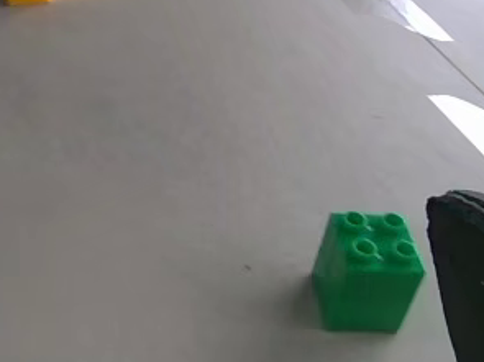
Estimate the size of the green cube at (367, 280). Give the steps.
True size ≈ 4.6 cm
Opposite edges: (366, 331), (370, 213)
Size in the image = √((370 − 366)² + (331 − 213)²) = 118 px
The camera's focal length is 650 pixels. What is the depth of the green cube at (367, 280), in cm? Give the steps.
Distance from the camera = focal length × true size ÷ size in the image = 650 × 4.6 ÷ 118 = 25.3 cm
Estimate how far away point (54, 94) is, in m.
0.376
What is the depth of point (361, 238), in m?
0.241
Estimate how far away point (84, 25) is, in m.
0.444
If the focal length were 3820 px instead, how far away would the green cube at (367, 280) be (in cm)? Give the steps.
Distance from the camera = focal length × true size ÷ size in the image = 3820 × 4.6 ÷ 118 = 148.9 cm
